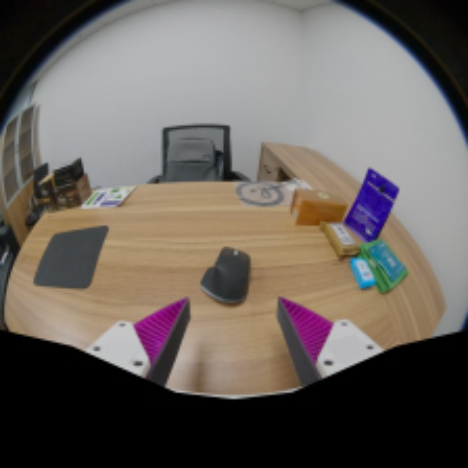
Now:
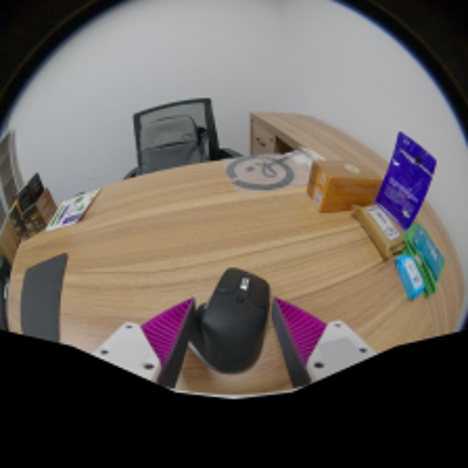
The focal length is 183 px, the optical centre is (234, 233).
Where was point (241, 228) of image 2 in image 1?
[240, 226]
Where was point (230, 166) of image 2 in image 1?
[239, 187]
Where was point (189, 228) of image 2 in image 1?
[207, 222]
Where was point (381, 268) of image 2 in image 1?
[335, 263]
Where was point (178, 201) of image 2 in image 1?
[200, 205]
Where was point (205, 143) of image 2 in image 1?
[221, 165]
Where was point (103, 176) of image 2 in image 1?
[121, 177]
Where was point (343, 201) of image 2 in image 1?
[313, 218]
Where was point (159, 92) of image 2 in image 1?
[185, 110]
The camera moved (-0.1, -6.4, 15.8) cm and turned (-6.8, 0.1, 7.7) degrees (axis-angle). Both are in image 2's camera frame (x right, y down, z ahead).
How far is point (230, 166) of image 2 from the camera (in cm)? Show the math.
Match in image 1: (239, 187)
Lens distortion: small
Corrected for the turn = (239, 187) rotated by (6.8, -0.1, -7.7) degrees = (231, 163)
Shift in y = 163 - 166 = -3 px, too small to triangulate
Estimated depth ~ 43.7 cm
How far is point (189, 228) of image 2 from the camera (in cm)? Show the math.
Match in image 1: (207, 222)
Lens distortion: small
Corrected for the turn = (207, 222) rotated by (6.8, -0.1, -7.7) degrees = (204, 204)
Shift in y = 204 - 228 = -24 px
Pixels from centre = 204 - 233 = -29 px
Depth = (focal length * move down - pixels from centre * move ahead) / shift = (183 * (-6.4) - (-29) * 15.8) / (-24) = (-1171.2 - (-458.2)) / (-24) = -713 / (-24) = 29.7 cm
